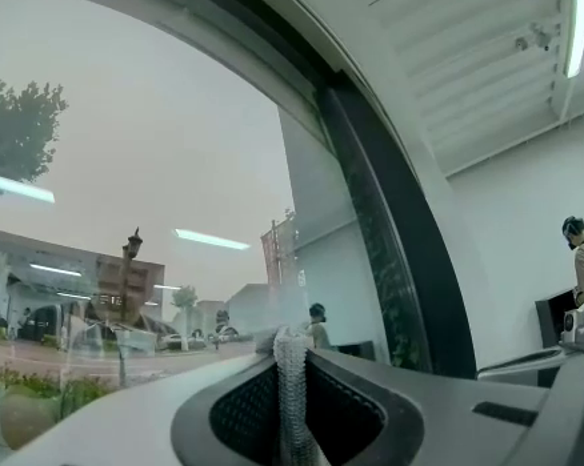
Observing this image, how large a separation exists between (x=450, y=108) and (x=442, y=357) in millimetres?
2182

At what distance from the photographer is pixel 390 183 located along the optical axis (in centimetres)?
64.9

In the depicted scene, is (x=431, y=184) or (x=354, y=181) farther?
(x=431, y=184)

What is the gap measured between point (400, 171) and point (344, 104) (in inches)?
20.17

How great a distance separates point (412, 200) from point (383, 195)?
102 mm

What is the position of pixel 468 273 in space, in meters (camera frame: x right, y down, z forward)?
(1.171, 0.240, 1.073)

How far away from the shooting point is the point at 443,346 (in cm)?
40.1

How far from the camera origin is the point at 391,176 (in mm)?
650

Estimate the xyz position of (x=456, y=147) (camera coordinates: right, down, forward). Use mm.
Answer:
(1888, -1033, 1900)

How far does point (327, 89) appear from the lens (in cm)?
101.5

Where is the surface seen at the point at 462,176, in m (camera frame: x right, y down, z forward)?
(2.067, -0.737, 2.038)

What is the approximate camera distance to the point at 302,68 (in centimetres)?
96.8

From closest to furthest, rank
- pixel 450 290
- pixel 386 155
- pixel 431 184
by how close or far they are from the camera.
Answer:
pixel 450 290, pixel 386 155, pixel 431 184

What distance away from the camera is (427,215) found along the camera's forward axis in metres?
0.536

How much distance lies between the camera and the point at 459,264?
1124 mm

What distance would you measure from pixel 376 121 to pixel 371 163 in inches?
8.06

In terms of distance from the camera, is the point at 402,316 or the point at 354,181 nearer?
the point at 402,316

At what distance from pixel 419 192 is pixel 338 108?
62.7cm

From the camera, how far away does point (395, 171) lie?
64.5 centimetres

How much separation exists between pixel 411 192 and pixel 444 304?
1.141 feet

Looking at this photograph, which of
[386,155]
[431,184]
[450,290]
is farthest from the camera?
[431,184]

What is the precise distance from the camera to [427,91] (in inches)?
54.08
